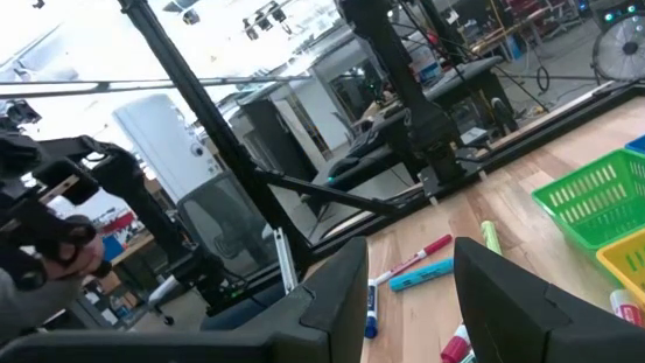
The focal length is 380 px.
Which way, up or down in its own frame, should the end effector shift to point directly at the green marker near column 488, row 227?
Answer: Down.
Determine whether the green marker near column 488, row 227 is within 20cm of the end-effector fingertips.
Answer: No.
